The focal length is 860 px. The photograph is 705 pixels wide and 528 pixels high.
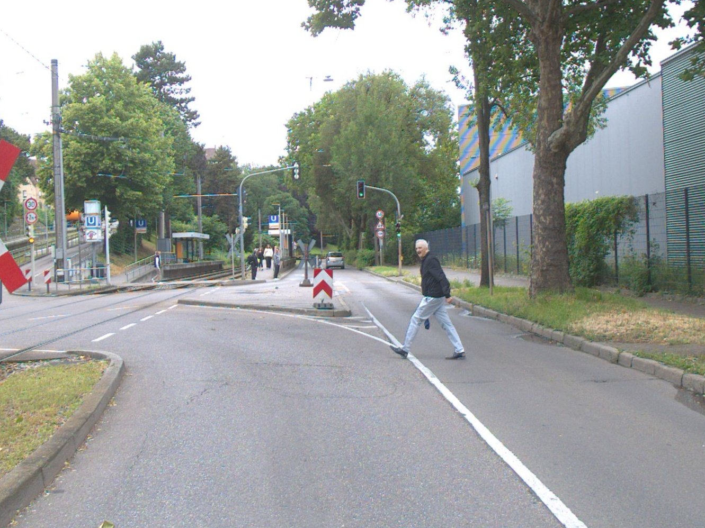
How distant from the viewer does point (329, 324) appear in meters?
18.5

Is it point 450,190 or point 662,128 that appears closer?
point 662,128

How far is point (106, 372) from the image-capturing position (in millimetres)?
10209

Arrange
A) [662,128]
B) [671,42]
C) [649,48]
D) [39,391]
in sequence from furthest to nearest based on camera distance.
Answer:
[662,128] → [649,48] → [671,42] → [39,391]

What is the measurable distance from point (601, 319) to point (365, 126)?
176 feet

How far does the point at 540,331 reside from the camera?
1728cm

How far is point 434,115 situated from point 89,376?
216 ft

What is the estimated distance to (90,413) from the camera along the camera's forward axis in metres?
7.38

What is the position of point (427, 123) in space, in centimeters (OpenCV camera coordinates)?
(633, -1139, 7276)

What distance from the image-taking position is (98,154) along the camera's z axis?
188ft

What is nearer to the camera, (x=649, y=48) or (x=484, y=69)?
(x=649, y=48)

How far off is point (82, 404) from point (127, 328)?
10076 mm

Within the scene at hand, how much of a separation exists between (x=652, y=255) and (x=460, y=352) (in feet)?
41.1

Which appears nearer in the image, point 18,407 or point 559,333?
point 18,407

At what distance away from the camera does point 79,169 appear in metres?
55.7

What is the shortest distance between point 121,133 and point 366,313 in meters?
39.2

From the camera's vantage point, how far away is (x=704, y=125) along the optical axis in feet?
86.6

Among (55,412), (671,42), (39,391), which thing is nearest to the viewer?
(55,412)

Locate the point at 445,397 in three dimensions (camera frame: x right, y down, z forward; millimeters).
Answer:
(995, 1369, 9262)

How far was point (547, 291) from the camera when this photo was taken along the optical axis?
62.7 feet

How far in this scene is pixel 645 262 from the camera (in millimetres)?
23743

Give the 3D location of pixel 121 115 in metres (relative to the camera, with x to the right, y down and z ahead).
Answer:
(-15.94, -9.74, 58.32)

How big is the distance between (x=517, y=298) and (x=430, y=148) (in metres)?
56.3
